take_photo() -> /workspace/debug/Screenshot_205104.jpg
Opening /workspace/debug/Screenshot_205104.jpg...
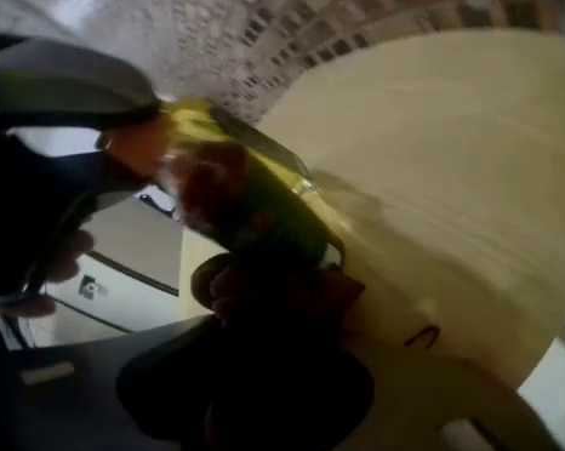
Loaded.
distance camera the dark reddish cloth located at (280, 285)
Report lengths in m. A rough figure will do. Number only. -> 0.10
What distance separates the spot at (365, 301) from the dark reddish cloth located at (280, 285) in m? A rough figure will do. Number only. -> 0.06
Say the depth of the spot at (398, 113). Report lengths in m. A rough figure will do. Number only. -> 0.17
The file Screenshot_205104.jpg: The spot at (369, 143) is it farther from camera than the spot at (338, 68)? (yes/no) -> No
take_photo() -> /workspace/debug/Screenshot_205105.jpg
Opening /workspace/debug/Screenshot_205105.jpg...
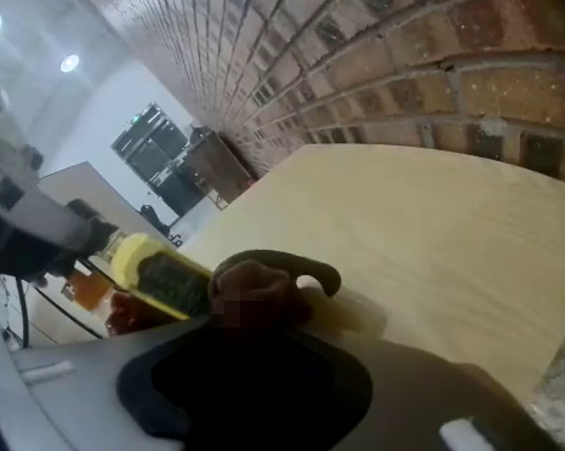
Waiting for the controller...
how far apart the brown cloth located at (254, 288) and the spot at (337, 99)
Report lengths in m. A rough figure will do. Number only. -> 0.36
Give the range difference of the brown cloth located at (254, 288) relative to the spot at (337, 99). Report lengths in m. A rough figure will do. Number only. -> -0.21
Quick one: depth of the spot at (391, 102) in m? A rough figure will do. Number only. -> 0.22
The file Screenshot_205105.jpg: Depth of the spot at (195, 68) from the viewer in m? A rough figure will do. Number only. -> 0.74
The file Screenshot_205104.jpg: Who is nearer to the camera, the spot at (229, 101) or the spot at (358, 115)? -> spot at (358, 115)
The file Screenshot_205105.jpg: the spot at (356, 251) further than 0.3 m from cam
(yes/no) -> No
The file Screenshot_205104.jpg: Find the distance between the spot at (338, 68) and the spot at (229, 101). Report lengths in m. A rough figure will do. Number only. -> 1.19
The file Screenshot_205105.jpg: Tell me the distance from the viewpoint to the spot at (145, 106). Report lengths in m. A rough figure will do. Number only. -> 3.50
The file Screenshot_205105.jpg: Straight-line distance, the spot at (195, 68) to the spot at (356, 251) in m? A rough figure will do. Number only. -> 1.17
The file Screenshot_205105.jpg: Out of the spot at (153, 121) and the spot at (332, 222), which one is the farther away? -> spot at (153, 121)
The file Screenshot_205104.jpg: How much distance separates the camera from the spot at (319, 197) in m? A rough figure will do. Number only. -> 0.20
